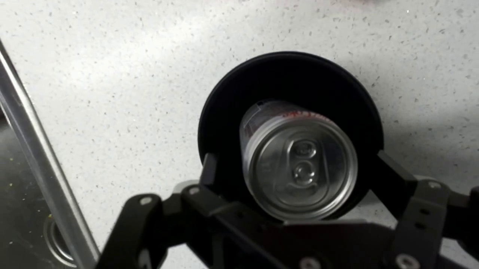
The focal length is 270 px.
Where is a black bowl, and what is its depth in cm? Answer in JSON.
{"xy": [293, 77], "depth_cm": 16.6}
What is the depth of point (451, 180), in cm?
21.7
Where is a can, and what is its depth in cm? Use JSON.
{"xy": [298, 152], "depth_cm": 13.4}
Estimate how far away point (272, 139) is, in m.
0.129
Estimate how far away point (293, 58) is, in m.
0.161
